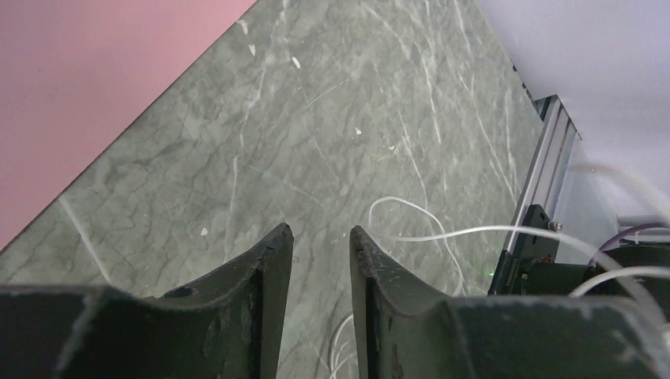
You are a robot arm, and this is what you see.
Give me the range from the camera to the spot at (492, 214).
14.0 inches
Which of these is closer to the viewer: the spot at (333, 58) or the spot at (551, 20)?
the spot at (333, 58)
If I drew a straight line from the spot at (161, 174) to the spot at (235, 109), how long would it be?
2.3 inches
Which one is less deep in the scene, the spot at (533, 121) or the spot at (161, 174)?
the spot at (161, 174)
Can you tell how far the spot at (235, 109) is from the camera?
8.1 inches
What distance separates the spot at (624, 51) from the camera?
16.0 inches
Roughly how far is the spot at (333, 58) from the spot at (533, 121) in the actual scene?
12.6 inches
